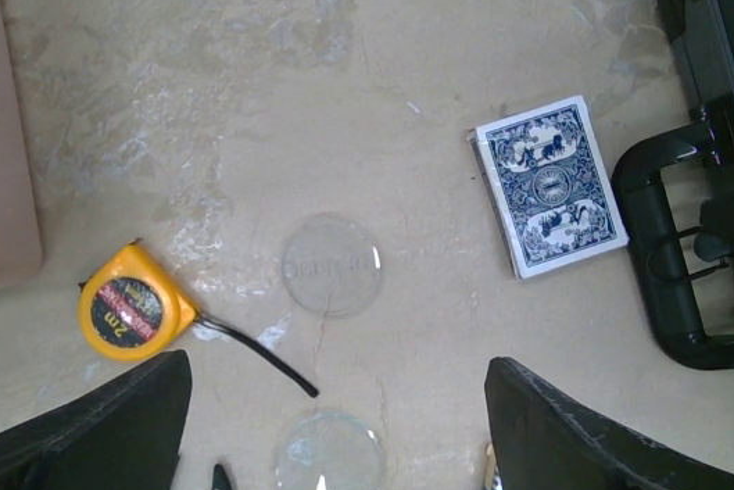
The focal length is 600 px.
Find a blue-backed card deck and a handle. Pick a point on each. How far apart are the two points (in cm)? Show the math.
Blue-backed card deck: pixel (537, 149), depth ≈ 33.9 cm
Handle: pixel (704, 353), depth ≈ 34.1 cm
Difference in the image plane ≈ 15.1 cm
Depth difference = 34.1 - 33.9 = 0.2 cm
Distance = sqrt(difference in the image plane^2 + depth difference^2) = sqrt(15.1^2 + 0.2^2) = 15.1 cm
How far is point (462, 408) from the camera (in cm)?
36.5
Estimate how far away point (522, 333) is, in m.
0.364
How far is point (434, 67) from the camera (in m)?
0.355
